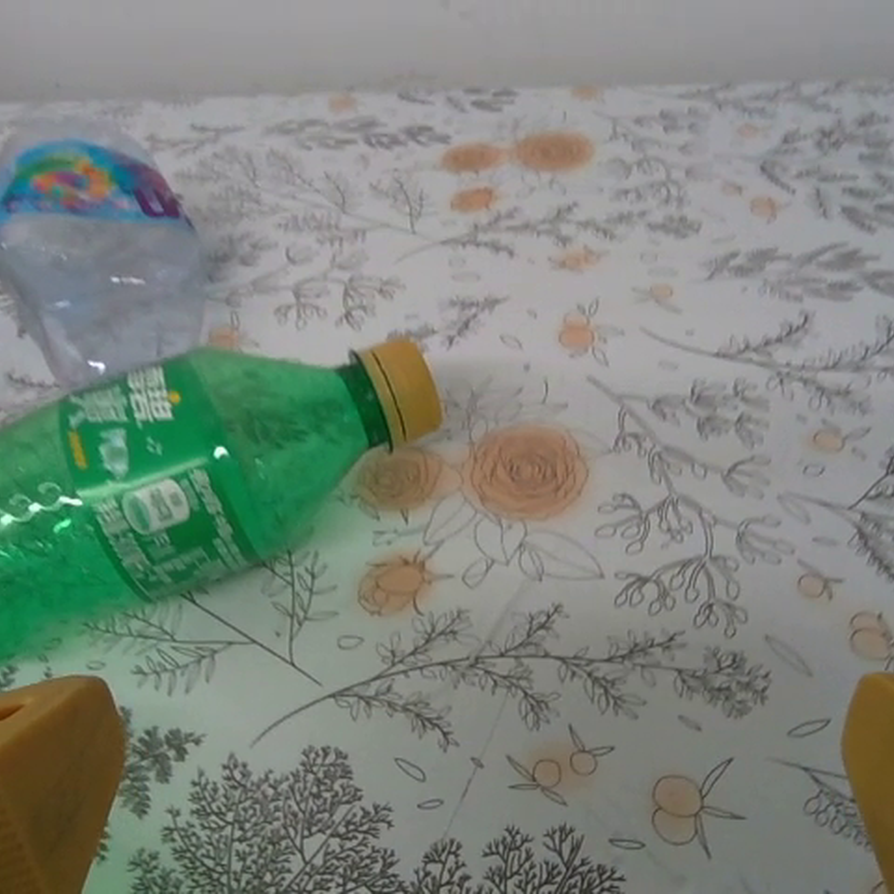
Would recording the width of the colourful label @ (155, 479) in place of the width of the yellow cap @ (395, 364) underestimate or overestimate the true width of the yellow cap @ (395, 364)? overestimate
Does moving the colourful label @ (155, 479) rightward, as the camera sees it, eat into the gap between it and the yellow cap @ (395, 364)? yes
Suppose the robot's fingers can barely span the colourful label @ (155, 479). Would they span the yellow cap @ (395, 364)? yes
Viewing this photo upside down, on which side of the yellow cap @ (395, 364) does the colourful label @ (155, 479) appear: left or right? right
